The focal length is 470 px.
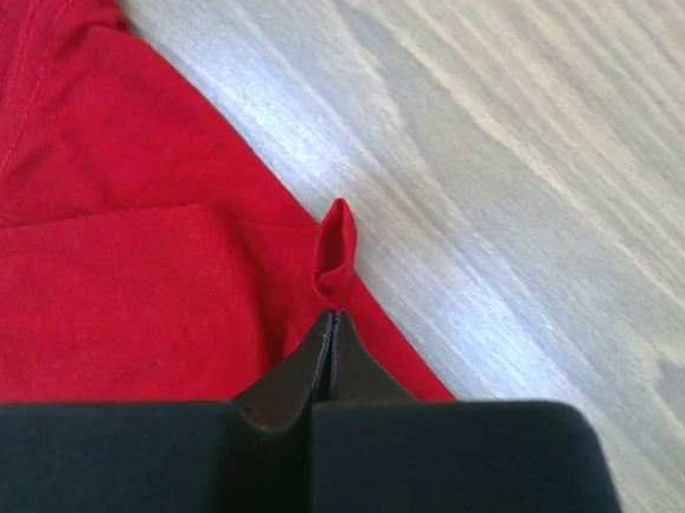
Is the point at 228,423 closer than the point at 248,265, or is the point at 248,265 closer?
the point at 228,423

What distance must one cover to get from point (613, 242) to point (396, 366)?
0.319 feet

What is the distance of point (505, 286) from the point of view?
180 millimetres

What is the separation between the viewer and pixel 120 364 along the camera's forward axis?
6.82 inches

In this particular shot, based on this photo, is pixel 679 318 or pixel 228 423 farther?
pixel 679 318

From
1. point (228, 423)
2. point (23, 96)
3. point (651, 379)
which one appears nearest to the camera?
point (228, 423)

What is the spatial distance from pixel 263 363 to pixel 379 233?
66mm

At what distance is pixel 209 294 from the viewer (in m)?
0.170

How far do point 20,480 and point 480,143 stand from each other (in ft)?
0.559

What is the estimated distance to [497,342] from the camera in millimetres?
182

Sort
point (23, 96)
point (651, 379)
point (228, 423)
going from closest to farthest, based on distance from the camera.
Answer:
1. point (228, 423)
2. point (23, 96)
3. point (651, 379)

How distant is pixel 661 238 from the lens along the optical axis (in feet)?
0.581

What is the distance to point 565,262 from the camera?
0.585 feet

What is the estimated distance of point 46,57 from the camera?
0.160 meters

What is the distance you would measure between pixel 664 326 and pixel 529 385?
0.059 metres

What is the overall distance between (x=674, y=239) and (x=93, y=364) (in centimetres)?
22.7

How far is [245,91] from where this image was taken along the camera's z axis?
17.3cm

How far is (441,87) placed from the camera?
172mm

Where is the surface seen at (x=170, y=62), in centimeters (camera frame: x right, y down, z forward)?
(-6.3, -7.1, 17.1)

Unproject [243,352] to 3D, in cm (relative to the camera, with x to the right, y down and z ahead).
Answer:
(-3.7, 3.6, 17.5)

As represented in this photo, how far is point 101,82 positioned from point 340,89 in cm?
8.5

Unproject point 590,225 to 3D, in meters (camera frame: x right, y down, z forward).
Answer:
(0.096, -0.012, 0.177)
